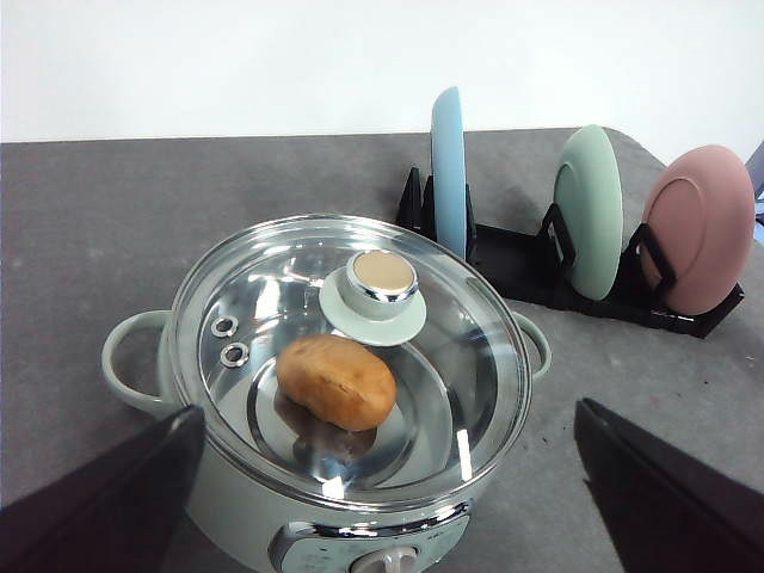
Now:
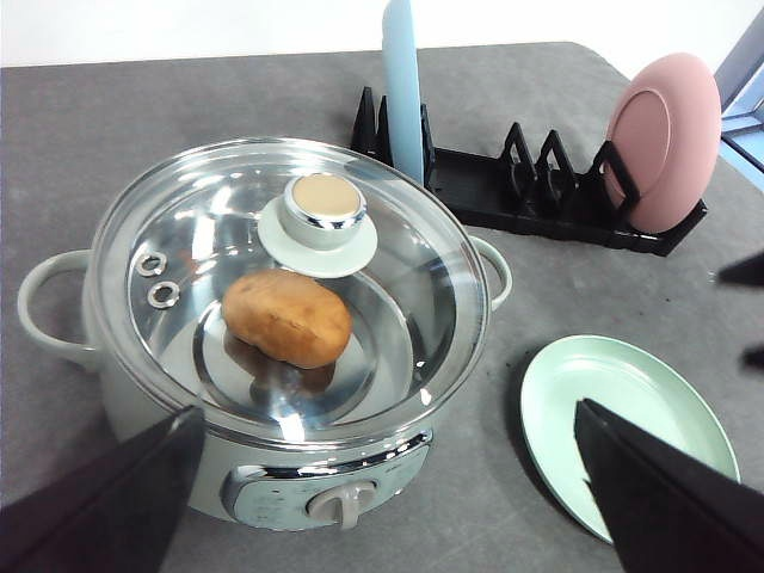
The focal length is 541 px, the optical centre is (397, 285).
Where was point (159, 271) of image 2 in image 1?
[231, 333]
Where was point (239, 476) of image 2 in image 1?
[289, 532]
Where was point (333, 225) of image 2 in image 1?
[388, 297]
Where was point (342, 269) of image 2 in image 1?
[392, 338]
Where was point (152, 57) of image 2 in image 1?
[220, 135]
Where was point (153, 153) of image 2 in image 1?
[217, 221]
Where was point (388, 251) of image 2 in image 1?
[435, 324]
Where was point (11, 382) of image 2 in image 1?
[76, 429]
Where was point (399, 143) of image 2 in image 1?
[444, 220]
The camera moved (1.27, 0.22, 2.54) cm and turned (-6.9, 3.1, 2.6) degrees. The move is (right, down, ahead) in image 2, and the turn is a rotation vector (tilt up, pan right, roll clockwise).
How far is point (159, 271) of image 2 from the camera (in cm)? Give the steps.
Same point in image 1: (231, 333)
Lens distortion: small
Without the rotation = (231, 333) rotated by (6.9, -3.1, -2.6) degrees = (200, 276)
Shift in x = 200 − 159 = 41 px
Pixels from centre = 200 − 397 = -197 px
Depth = (focal length × move right − pixels from centre × move ahead) / shift = (541 × 1.27 − (-197) × 2.54) / 41 = (687.07 − (-500.38)) / 41 = 1187.45 / 41 = 29.0 cm
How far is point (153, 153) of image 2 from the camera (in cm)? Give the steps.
Same point in image 1: (217, 221)
Lens distortion: small
Without the rotation = (217, 221) rotated by (6.9, -3.1, -2.6) degrees = (175, 161)
Shift in x = 175 − 153 = 22 px
Pixels from centre = 175 − 397 = -222 px
Depth = (focal length × move right − pixels from centre × move ahead) / shift = (541 × 1.27 − (-222) × 2.54) / 22 = (687.07 − (-563.88)) / 22 = 1250.95 / 22 = 56.9 cm
